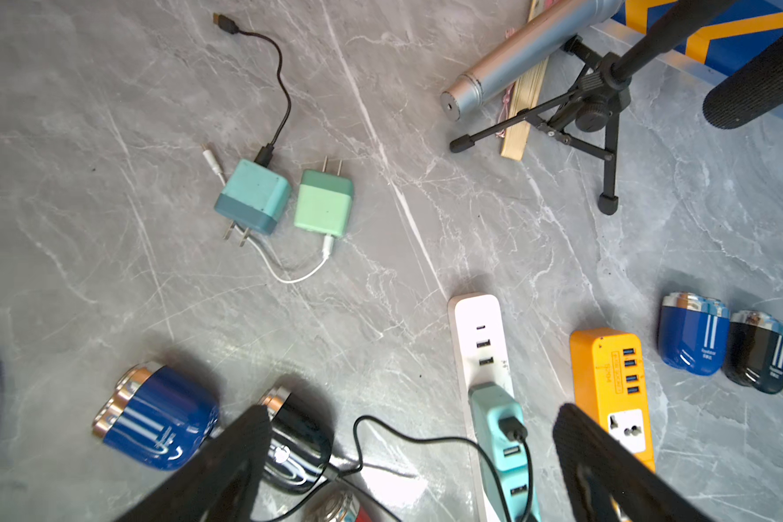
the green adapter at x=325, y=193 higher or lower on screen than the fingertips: Higher.
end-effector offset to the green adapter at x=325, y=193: 7.3 centimetres to the left; 1.8 centimetres up; 17.5 centimetres forward.
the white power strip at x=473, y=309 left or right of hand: Right.
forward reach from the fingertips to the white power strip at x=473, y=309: 14.3 centimetres.
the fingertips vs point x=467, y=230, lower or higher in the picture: Lower.
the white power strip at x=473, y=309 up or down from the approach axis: Down.
